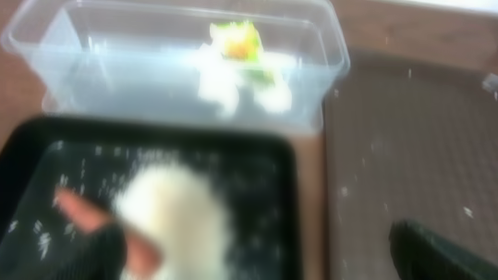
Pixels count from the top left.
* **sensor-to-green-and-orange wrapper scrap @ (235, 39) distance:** 0.37 m
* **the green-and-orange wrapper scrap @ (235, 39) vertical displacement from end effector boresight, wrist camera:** Up by 0.01 m
